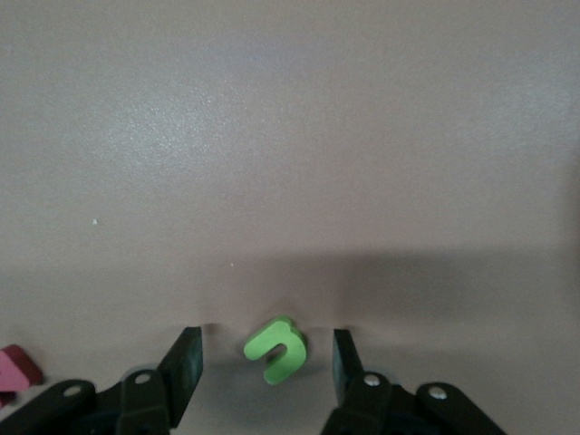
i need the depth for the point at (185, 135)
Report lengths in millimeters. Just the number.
161
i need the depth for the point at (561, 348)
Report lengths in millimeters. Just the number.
160
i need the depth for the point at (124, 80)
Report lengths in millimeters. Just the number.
161
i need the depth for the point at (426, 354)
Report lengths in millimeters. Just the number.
162
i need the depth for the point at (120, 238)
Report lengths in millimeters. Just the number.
163
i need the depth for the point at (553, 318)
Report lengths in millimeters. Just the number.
160
